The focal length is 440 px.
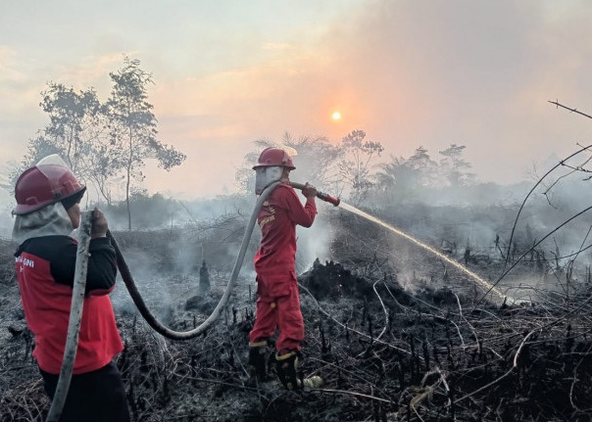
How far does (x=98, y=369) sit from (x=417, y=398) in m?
2.34

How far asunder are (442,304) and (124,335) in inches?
164

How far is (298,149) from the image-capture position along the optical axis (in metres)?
24.0

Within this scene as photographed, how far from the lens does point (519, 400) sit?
11.1ft

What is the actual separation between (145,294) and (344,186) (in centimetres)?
1712

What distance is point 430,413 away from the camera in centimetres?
335

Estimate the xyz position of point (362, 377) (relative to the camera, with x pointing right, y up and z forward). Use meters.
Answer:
(0.62, -1.56, 4.13)

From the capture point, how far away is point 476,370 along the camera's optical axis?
3.99 meters

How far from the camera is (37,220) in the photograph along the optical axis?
2477 mm

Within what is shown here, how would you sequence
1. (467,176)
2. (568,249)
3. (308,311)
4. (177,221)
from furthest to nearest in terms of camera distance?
(467,176)
(177,221)
(568,249)
(308,311)

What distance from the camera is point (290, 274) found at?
14.1 feet

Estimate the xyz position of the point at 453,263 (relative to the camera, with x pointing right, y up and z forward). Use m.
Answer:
(3.49, -1.17, 9.71)

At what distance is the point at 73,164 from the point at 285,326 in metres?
17.0

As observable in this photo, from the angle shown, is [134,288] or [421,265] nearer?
[134,288]

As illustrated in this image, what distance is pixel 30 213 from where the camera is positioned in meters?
2.46

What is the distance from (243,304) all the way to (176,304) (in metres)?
1.43

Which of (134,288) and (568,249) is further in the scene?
(568,249)

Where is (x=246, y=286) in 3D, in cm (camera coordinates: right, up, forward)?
(-90, -137, 802)

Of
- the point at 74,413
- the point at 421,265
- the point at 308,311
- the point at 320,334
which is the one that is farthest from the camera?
the point at 421,265

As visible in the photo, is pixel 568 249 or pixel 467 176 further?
pixel 467 176

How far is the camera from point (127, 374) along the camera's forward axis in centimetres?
431

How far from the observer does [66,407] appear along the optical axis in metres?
2.41

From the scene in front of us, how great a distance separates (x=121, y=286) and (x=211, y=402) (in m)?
5.41
